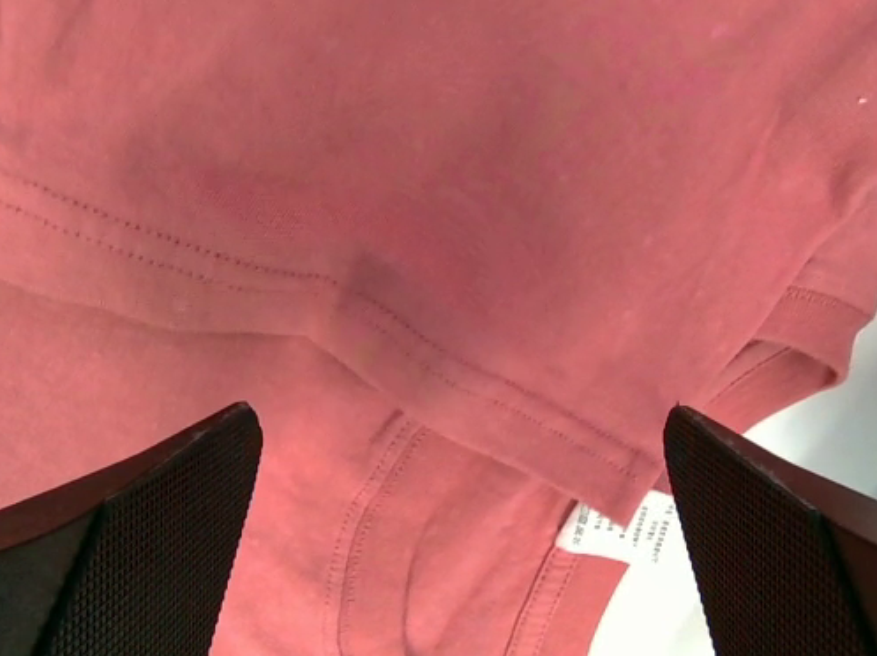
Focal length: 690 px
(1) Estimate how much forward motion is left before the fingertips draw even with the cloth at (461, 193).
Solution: 0.054 m
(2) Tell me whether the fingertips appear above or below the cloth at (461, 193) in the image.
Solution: below
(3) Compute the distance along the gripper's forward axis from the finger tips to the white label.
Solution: 0.011 m
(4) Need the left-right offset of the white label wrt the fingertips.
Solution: right by 0.062 m
